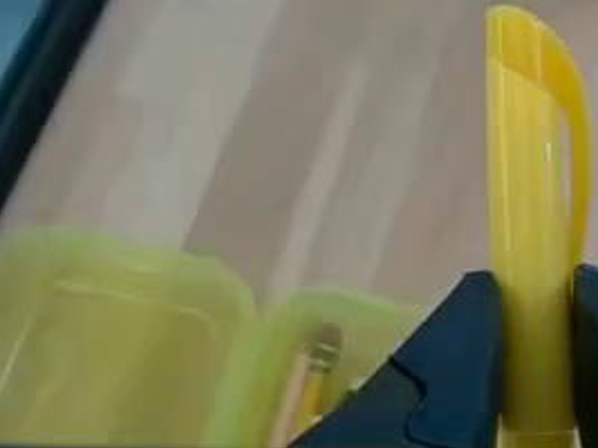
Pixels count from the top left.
What depth would a depth sensor at the camera report for pixel x=139, y=431? Round it. Approximately 33 cm.
What depth would a depth sensor at the camera report for pixel x=531, y=267? Round it. Approximately 10 cm.
What depth would a depth sensor at the camera report for the yellow pen at x=536, y=216? Round it. Approximately 10 cm.
What depth would a depth sensor at the camera report for the pencil at x=310, y=390? Round it. Approximately 31 cm.
What depth would a depth sensor at the camera report for the open box at x=97, y=350? Round it. Approximately 35 cm.
What depth would a depth sensor at the camera report for pixel x=527, y=361? Round it. Approximately 9 cm.
